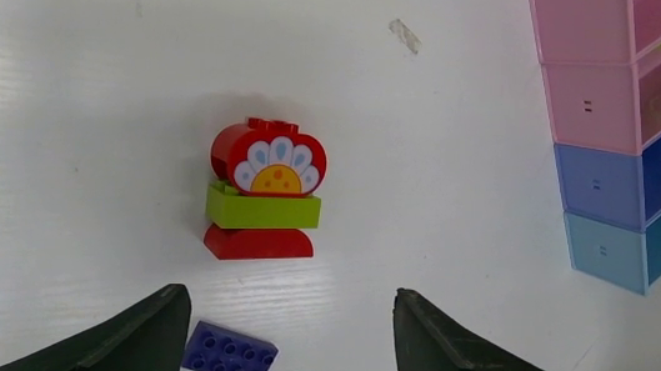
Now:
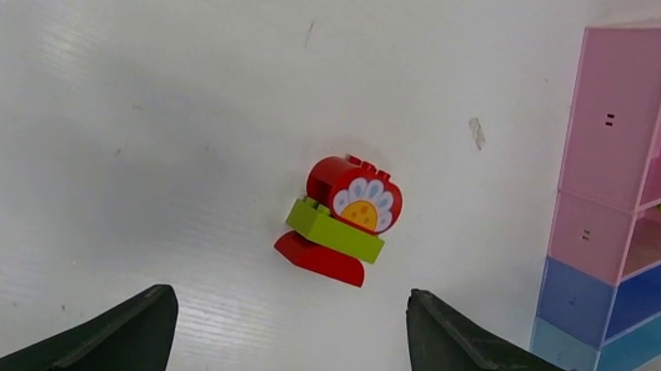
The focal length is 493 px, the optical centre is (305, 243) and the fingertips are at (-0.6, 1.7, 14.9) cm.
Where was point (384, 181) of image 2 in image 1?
[290, 135]
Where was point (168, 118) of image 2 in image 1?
[15, 152]
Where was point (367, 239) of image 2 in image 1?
[298, 203]
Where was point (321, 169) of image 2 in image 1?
[217, 145]
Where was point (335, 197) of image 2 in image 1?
[235, 173]
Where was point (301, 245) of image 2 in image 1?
[225, 234]
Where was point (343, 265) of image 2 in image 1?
[281, 240]
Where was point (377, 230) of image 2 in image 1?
[306, 190]
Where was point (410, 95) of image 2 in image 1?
[298, 22]
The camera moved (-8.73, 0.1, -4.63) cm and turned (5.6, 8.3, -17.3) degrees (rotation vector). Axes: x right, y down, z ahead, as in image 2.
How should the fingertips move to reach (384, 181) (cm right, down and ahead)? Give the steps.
Match in image 1: (290, 135)
Lens distortion: small
Corrected for the turn = (290, 135) rotated by (-5.6, -8.3, 17.3) degrees = (245, 173)
Parallax in x = 245 - 384 = -139 px
Pixels from centre = 245 - 305 = -60 px
Depth = (focal length * move right - pixels from centre * move ahead) / parallax = (493 * (-8.73) - (-60) * (-4.63)) / (-139) = (-4303.89 - 277.8) / (-139) = -4581.69 / (-139) = 33.0 cm
Right of the camera = (x - centre x) * depth / focal length = (384 - 305) * 33.0 / 493 = 5.3 cm
Down from the camera = (y - centre y) * depth / focal length = (181 - 243) * 33.0 / 493 = -4.2 cm
From the fingertips = (right, down, depth) - fingertips = (5.3, -4.2, 33.0) - (-0.6, 1.7, 14.9) = (5.9, -5.9, 18.1) cm
Would closing now pinch that exact spot? no
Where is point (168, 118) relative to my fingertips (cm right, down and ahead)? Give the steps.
Match in image 1: (15, 152)
Lens distortion: small
Corrected for the turn = (15, 152) rotated by (-5.6, -8.3, 17.3) degrees = (-44, 95)
Parallax in x = -44 - 168 = -212 px
Pixels from centre = -44 - 305 = -349 px
Depth = (focal length * move right - pixels from centre * move ahead) / parallax = (493 * (-8.73) - (-349) * (-4.63)) / (-212) = (-4303.89 - 1615.87) / (-212) = -5919.76 / (-212) = 27.9 cm
Right of the camera = (x - centre x) * depth / focal length = (168 - 305) * 27.9 / 493 = -7.8 cm
Down from the camera = (y - centre y) * depth / focal length = (118 - 243) * 27.9 / 493 = -7.1 cm
From the fingertips = (right, down, depth) - fingertips = (-7.8, -7.1, 27.9) - (-0.6, 1.7, 14.9) = (-7.2, -8.8, 13.0) cm
Would closing now pinch that exact spot? no
